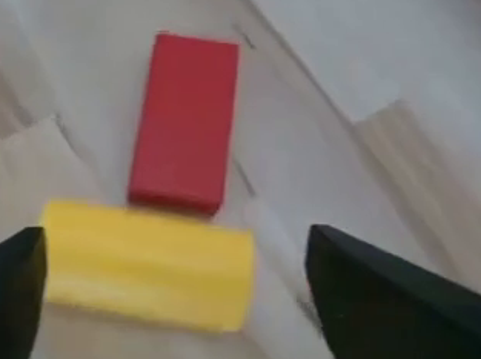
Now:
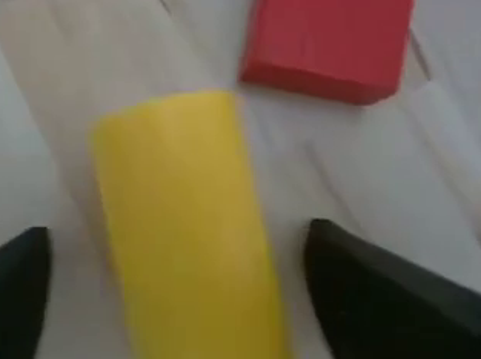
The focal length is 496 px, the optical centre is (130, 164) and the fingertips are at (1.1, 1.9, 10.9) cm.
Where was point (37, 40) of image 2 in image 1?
out of view
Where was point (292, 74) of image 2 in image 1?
[159, 194]
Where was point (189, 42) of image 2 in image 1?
[94, 178]
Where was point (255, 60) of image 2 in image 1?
[131, 189]
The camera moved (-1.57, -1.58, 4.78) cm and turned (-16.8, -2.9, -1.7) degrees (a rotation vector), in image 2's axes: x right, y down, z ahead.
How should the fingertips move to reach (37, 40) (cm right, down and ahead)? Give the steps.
In image 1: out of view, so can't triangulate
Estimated depth: about 10.9 cm
Right of the camera = (x - centre x) * depth / focal length = (37 - 130) * 10.9 / 496 = -2.0 cm
Down from the camera = (y - centre y) * depth / focal length = (40 - 164) * 10.9 / 496 = -2.7 cm
Offset = (right, down, depth) - fingertips = (-2.0, -2.7, 10.9) - (1.1, 1.9, 10.9) = (-3.1, -4.6, 0.0) cm
Between the fingers? no
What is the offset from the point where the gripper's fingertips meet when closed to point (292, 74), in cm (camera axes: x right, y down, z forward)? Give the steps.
In image 1: (159, 194)
Lens distortion: small
Corrected for the turn = (159, 194) rotated by (16.8, 2.9, 1.7) degrees = (187, 47)
Shift in x = 187 - 292 = -105 px
Pixels from centre = 187 - 130 = 57 px
Depth = (focal length * move right - pixels from centre * move ahead) / shift = (496 * (-1.57) - 57 * 4.78) / (-105) = (-778.72 - 272.46) / (-105) = -1051.18 / (-105) = 10.0 cm
Right of the camera = (x - centre x) * depth / focal length = (292 - 130) * 10.0 / 496 = 3.3 cm
Down from the camera = (y - centre y) * depth / focal length = (74 - 164) * 10.0 / 496 = -1.8 cm
Offset = (right, down, depth) - fingertips = (3.3, -1.8, 10.0) - (1.1, 1.9, 10.9) = (2.2, -3.7, -0.9) cm
Between the fingers? no
